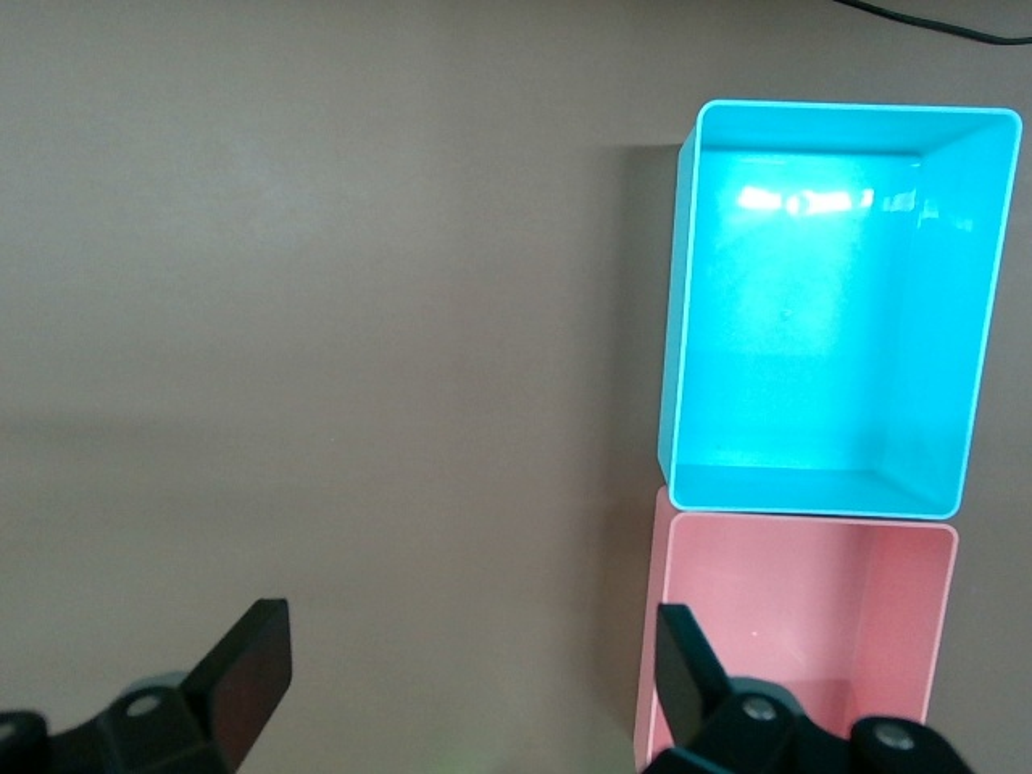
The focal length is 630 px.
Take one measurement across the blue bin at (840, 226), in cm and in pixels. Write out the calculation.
Actual size ≈ 32.3 cm
Opposite edges: (823, 514), (852, 105)
Apparent size = √((852 − 823)² + (514 − 105)²) = 410 px
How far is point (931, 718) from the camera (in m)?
0.649
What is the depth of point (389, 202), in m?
0.576
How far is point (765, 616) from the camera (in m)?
0.635
